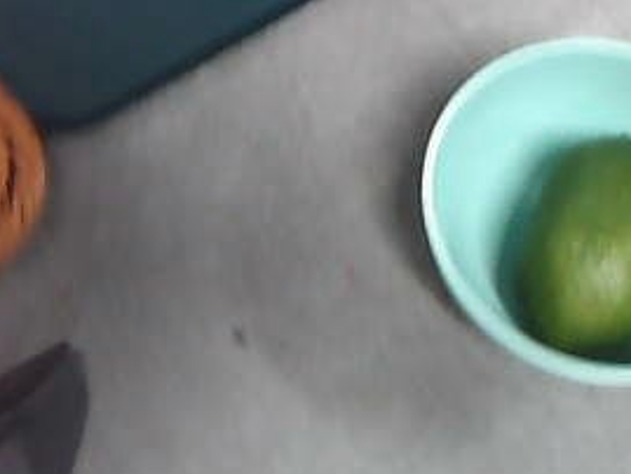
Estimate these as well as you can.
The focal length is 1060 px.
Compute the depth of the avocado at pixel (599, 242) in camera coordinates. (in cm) It's roughly 34.3 centimetres from the lens.
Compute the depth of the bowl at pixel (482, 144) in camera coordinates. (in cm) Close to 38.0 centimetres.
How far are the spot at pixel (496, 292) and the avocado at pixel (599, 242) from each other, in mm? That's roughly 51 millimetres.
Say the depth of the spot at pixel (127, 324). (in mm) 389 millimetres or so.
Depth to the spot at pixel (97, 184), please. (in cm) Roughly 40.7 centimetres from the viewpoint.
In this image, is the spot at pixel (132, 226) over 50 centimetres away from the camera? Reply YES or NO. NO
